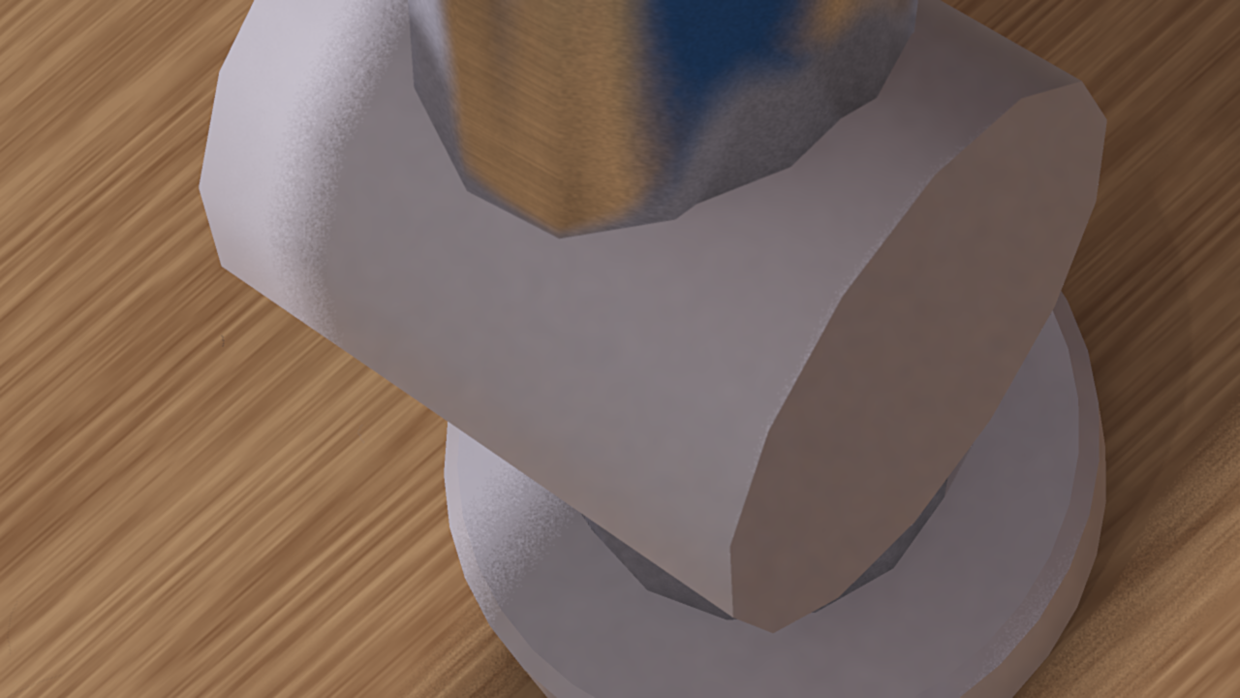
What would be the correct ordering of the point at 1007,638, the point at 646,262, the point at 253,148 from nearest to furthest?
the point at 646,262 < the point at 253,148 < the point at 1007,638

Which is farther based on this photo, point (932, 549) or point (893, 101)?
point (932, 549)

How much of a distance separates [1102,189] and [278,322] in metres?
0.196

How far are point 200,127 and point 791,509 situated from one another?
29.1 cm

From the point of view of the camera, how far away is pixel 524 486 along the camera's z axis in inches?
25.84

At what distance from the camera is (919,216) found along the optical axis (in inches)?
18.71

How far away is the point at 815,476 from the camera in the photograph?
19.74 inches

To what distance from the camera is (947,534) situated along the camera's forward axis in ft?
2.077

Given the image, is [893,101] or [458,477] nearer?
[893,101]

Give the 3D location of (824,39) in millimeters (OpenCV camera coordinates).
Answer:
(31, -47, 458)

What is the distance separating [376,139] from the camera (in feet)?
1.647

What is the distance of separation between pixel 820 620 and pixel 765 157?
0.598 feet

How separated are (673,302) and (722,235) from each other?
0.013 meters

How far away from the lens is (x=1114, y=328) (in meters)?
0.680

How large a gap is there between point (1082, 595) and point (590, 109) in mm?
241

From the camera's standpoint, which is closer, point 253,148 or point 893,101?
point 893,101

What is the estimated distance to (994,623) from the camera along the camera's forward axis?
0.624 metres

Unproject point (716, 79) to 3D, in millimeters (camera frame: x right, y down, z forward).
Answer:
(14, -40, 454)

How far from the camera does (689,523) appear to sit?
1.606ft

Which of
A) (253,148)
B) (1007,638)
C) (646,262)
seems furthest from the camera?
(1007,638)

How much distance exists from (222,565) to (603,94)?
27.5 centimetres

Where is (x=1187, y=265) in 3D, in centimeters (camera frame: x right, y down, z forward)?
(12.7, -1.9, 68.2)

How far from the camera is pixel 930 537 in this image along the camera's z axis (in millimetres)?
634
